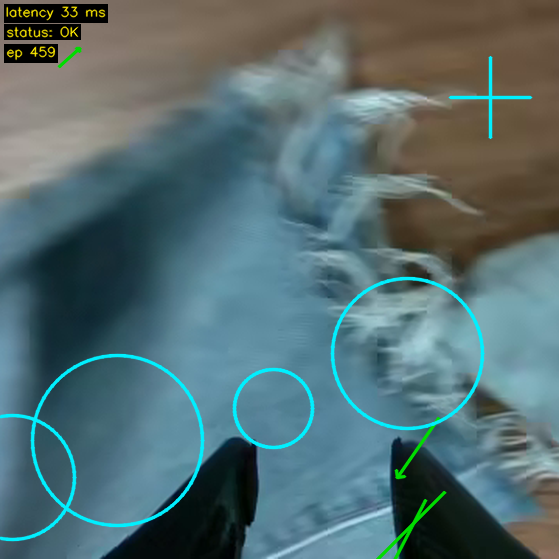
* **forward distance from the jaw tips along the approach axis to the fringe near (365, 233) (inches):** 2.1
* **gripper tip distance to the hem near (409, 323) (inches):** 1.9
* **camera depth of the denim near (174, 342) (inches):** 6.1
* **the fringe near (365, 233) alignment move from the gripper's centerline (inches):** right by 0.4; up by 1.0
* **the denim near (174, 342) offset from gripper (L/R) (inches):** left by 1.8
